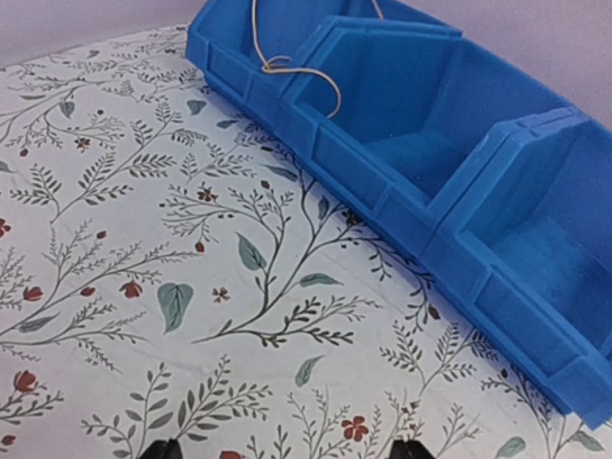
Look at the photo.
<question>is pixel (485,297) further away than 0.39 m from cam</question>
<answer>No</answer>
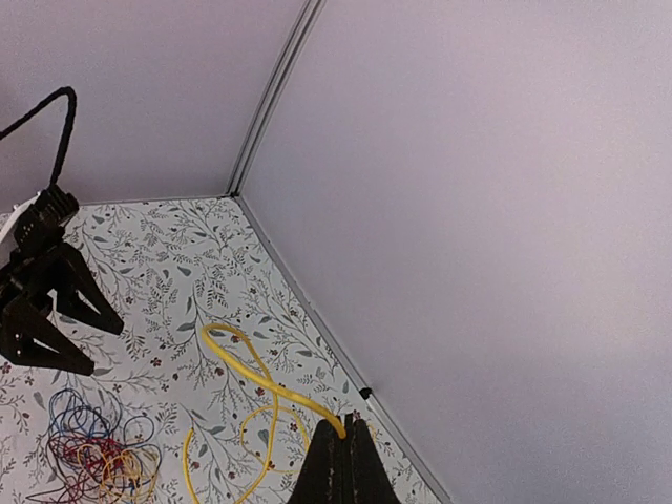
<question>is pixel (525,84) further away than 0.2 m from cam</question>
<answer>Yes</answer>
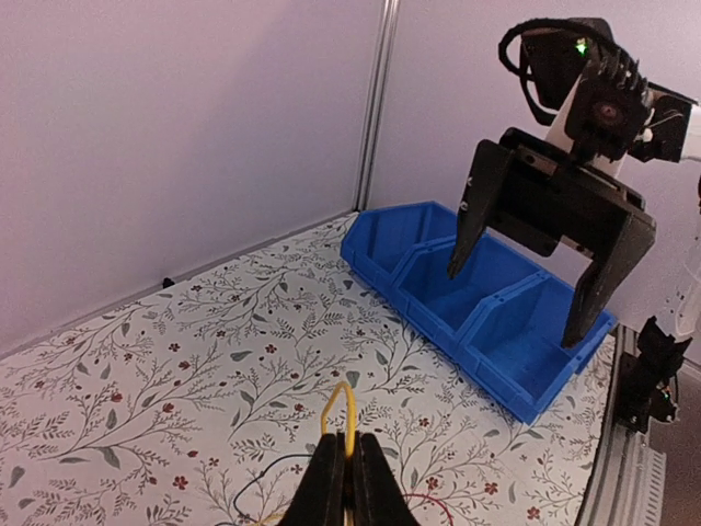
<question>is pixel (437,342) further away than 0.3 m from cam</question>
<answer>Yes</answer>
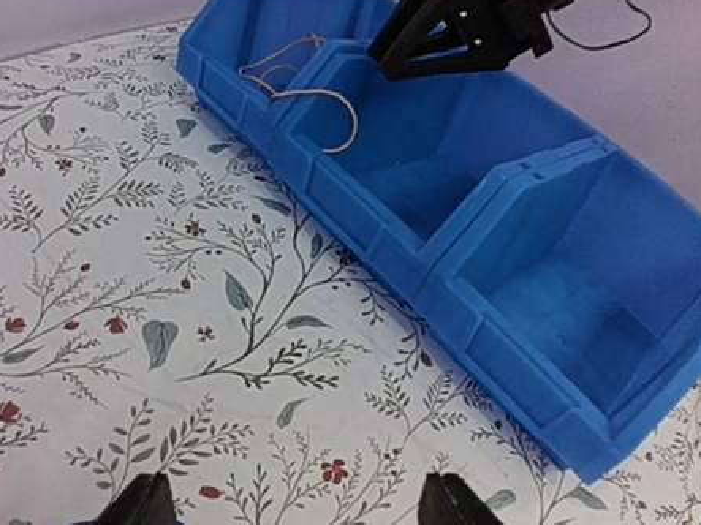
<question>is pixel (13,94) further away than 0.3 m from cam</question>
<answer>Yes</answer>
